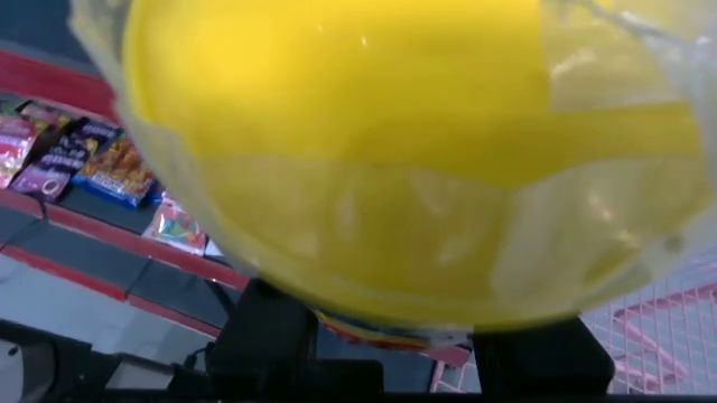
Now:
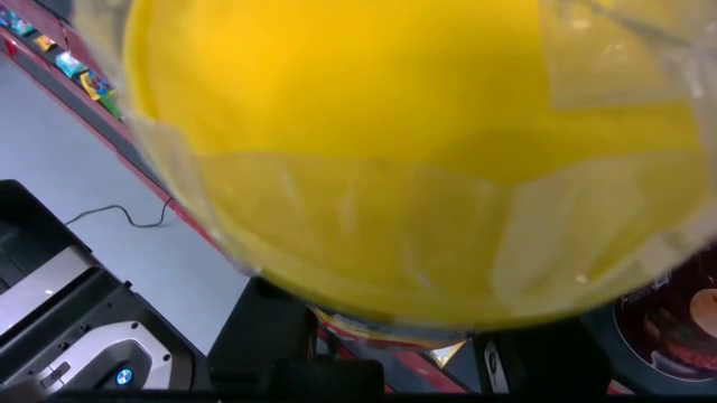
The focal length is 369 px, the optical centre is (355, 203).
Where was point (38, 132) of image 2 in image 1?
out of view
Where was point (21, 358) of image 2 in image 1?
out of view
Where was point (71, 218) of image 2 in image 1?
out of view
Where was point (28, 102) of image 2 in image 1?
out of view
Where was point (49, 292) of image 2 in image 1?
out of view
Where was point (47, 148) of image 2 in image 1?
out of view
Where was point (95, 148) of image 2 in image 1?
out of view
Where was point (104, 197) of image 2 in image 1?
out of view
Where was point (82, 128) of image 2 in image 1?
out of view
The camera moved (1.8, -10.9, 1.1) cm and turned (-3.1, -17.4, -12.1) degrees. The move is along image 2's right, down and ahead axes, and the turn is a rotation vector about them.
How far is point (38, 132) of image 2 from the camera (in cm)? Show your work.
In image 1: out of view, so can't triangulate
Depth ≈ 158.7 cm
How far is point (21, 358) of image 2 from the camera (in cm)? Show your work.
In image 1: out of view, so can't triangulate
Depth ≈ 40.3 cm
